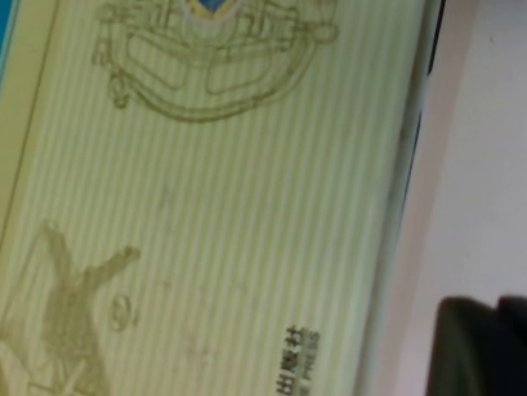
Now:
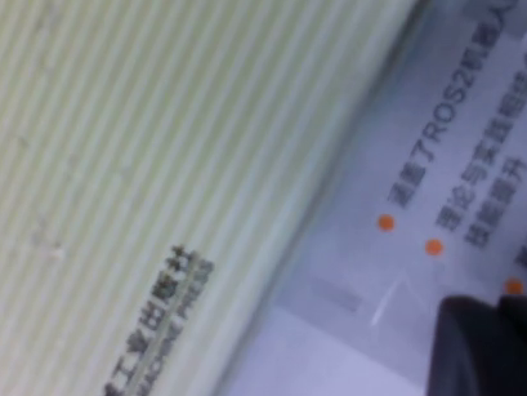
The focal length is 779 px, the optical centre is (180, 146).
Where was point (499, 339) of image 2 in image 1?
on the gripper
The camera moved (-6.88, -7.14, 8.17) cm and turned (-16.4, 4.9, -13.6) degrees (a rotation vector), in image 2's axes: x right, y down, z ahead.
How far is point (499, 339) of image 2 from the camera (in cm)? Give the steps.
Match in image 1: it moves with the camera, so can't triangulate
Depth by eye ≈ 10.0 cm
